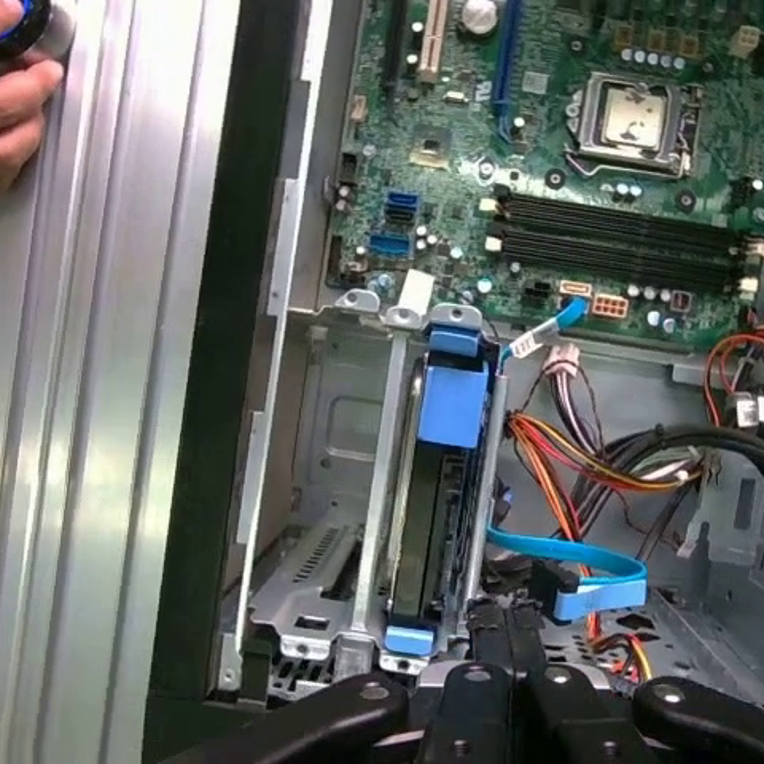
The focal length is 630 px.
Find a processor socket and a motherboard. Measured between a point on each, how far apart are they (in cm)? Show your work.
Processor socket: at (635, 126), depth ≈ 34.5 cm
Motherboard: at (546, 152), depth ≈ 35.0 cm
Gap across the image ≈ 5.0 cm
Depth gap = 35.0 − 34.5 = 0.5 cm
Total distance = √(gap across the image² + depth gap²) = √(5.0² + 0.5²) = 5.0 cm
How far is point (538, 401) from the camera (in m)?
0.363
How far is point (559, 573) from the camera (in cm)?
17.9
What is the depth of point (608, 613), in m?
0.328
